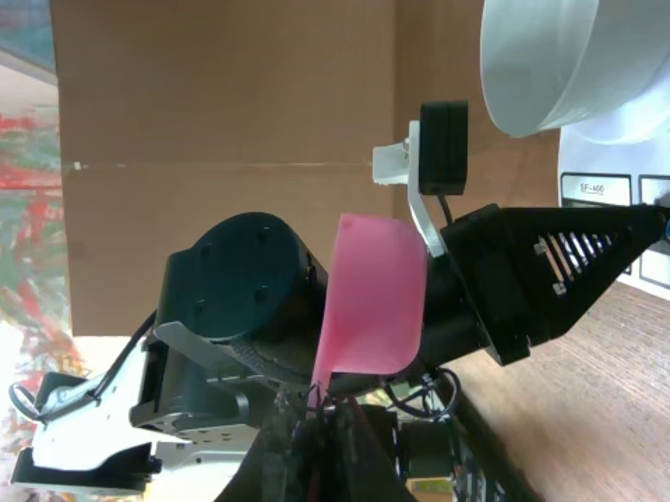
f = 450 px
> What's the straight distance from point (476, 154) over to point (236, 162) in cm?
Around 61.3cm.
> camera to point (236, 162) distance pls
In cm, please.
Roughly 99.9cm.
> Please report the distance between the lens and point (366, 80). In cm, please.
It's about 98.5cm away.
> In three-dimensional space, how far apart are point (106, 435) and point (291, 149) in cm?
roughly 78.6cm
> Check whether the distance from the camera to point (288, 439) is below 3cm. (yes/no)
No
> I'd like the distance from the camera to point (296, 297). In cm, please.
Around 17.1cm.
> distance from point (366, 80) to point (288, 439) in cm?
Roughly 100.1cm in a straight line.
